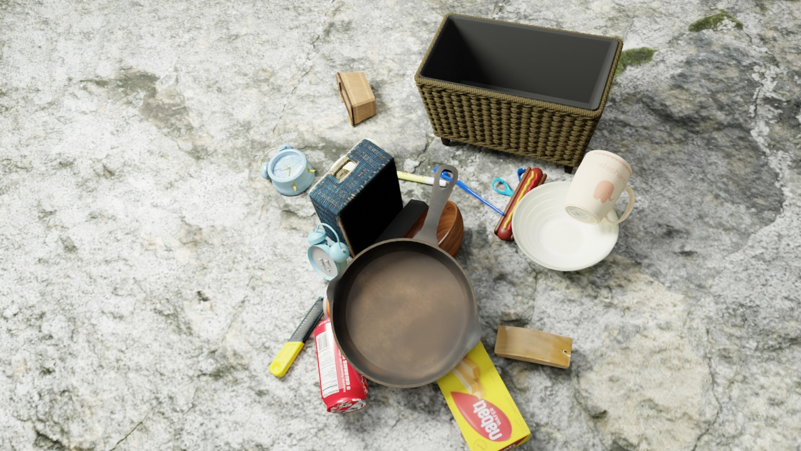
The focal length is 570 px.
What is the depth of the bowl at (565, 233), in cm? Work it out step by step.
Opposite edges: (523, 197), (598, 262)
True span across the view ≈ 17.3 cm
Apparent span = √((598 - 523)² + (262 - 197)²) = 99 px
Distance from the camera = focal length × true span / apparent span = 570 × 17.3 / 99 = 99.6 cm
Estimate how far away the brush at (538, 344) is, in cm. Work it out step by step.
Opposite edges: (496, 339), (571, 353)
True span across the view ≈ 12.3 cm
Apparent span = √((571 - 496)² + (353 - 339)²) = 76 px
Distance from the camera = focal length × true span / apparent span = 570 × 12.3 / 76 = 92.2 cm
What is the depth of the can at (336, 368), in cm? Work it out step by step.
Opposite edges: (329, 318), (341, 413)
True span across the view ≈ 15.5 cm
Apparent span = √((341 - 329)² + (413 - 318)²) = 96 px
Distance from the camera = focal length × true span / apparent span = 570 × 15.5 / 96 = 92.0 cm
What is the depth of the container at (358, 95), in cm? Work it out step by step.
Opposite edges: (336, 73), (356, 125)
True span across the view ≈ 12.0 cm
Apparent span = √((356 - 336)² + (125 - 73)²) = 56 px
Distance from the camera = focal length × true span / apparent span = 570 × 12.0 / 56 = 122.1 cm
